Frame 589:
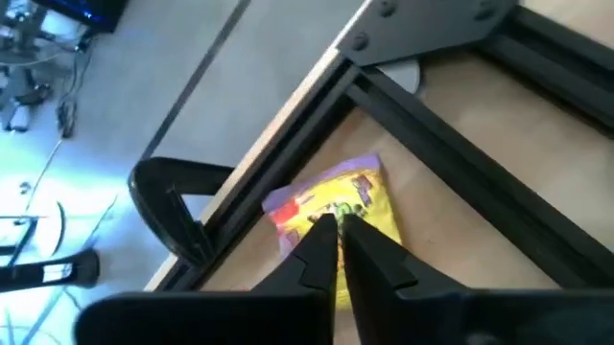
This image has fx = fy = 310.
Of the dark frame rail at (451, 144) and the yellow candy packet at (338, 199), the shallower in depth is the dark frame rail.
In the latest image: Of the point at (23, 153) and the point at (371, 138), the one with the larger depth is the point at (23, 153).
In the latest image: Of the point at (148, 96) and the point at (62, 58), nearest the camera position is the point at (148, 96).
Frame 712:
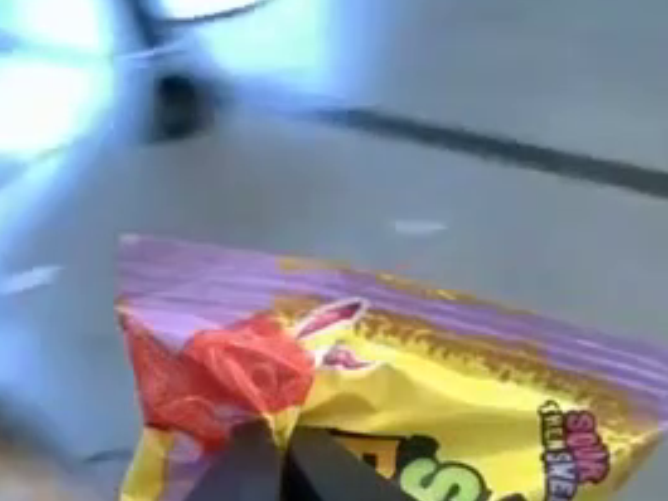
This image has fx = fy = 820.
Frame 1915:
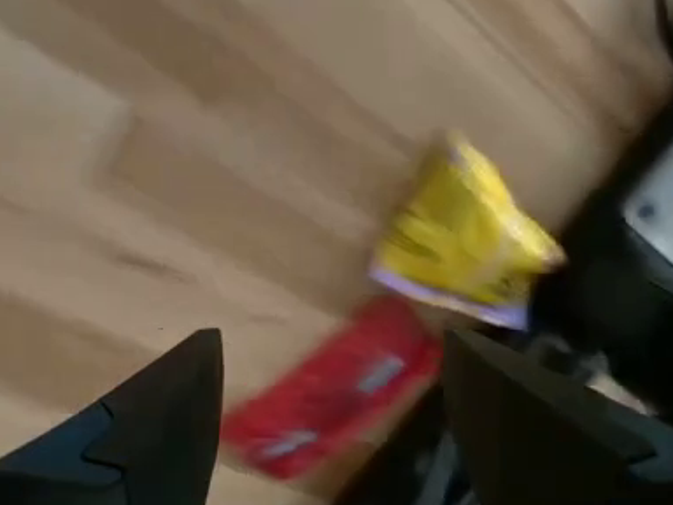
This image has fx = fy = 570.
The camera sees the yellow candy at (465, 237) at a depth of twenty-six centimetres.
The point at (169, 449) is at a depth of seven centimetres.
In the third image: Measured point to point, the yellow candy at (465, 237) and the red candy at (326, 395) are eleven centimetres apart.
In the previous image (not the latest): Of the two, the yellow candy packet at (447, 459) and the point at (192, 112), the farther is the point at (192, 112).
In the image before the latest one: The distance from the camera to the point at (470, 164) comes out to one hundred ninety-three centimetres.
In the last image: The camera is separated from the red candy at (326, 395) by twenty-nine centimetres.
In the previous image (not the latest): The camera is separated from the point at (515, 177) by one hundred eighty-eight centimetres.
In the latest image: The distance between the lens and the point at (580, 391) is eight centimetres.
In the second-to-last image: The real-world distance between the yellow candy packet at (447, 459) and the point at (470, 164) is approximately one hundred eighty-six centimetres.
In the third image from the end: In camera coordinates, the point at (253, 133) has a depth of one hundred thirty-eight centimetres.
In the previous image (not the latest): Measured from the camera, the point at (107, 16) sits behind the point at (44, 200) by sixty-two centimetres.
